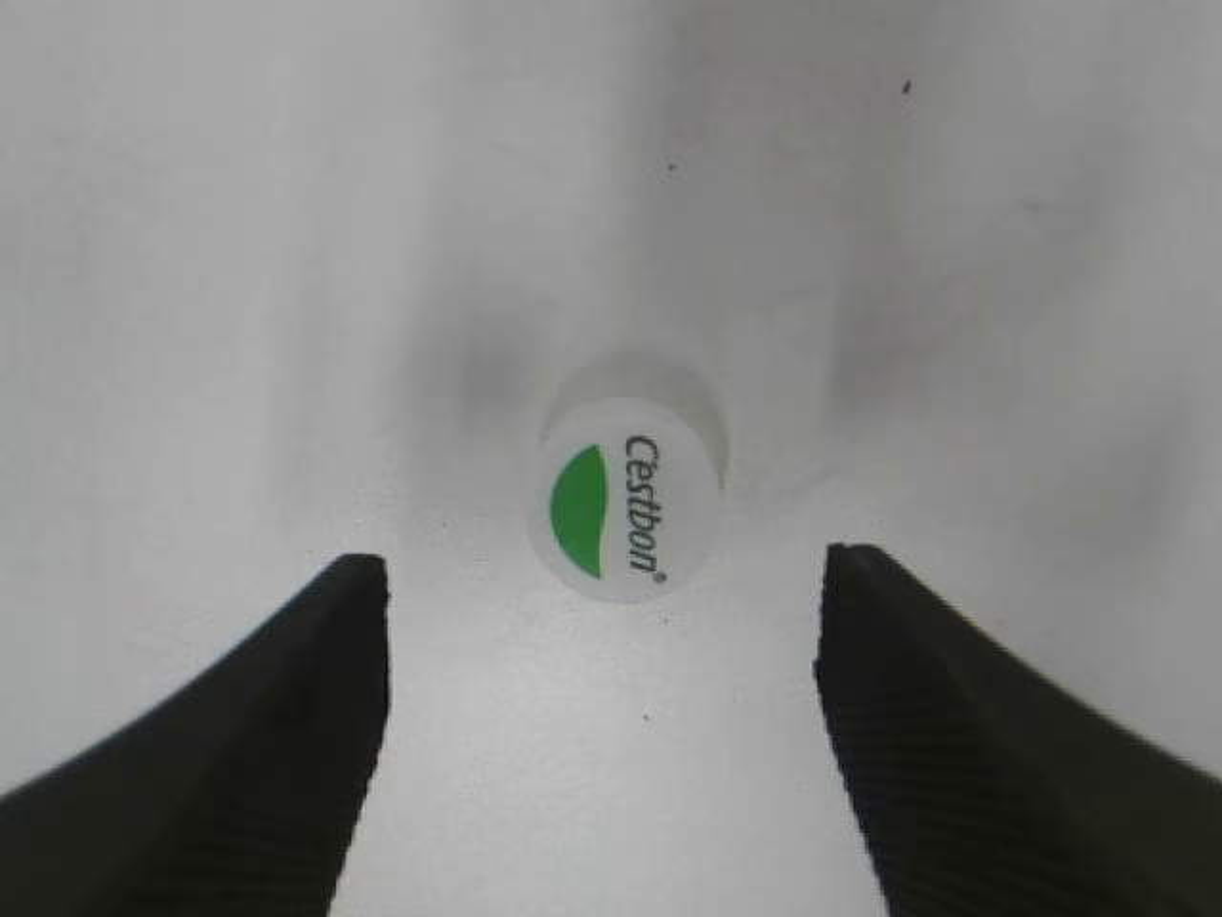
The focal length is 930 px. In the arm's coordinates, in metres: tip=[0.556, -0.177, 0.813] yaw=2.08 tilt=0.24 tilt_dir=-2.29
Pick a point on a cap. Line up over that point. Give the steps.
Cap: pixel (627, 497)
Spot straight below the gripper: (615, 562)
Offset right in the picture ≈ 0.002 m
Offset up in the picture ≈ 0.010 m
Picture right, in the arm's axes = (cos(yaw), sin(yaw)) = (cos(2.08), sin(2.08)) = (-0.487, 0.873)
Picture up, in the arm's axes = (-sin(yaw), cos(yaw)) = (-0.873, -0.487)
Move = offset right × picture right + offset up × picture up = 0.002 × (-0.487, 0.873) + 0.010 × (-0.873, -0.487) = (-0.010, -0.003) m
Target = tip + move = (0.556, -0.177) + (-0.010, -0.003) = (0.546, -0.180) m
Length of the move = √((-0.010)² + (-0.003)²) = 0.010 m
Lined up already (within 0.02 m)? 0.010 < 0.02, so yes
